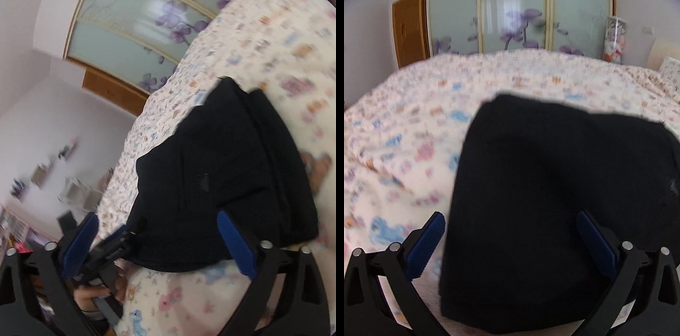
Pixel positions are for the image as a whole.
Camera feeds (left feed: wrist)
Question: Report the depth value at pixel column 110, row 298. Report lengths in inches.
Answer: Somewhere near 7.5 in.

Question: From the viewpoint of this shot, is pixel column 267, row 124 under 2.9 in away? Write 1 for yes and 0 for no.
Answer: 0

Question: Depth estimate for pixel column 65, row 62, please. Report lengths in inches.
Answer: The camera is 89.7 in from pixel column 65, row 62.

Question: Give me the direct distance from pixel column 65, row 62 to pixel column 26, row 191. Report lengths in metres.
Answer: Estimated: 2.661 m.

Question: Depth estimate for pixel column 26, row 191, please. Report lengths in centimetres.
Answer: About 168.0 cm from the camera.

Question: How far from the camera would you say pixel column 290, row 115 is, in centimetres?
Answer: Maybe 12.0 cm.

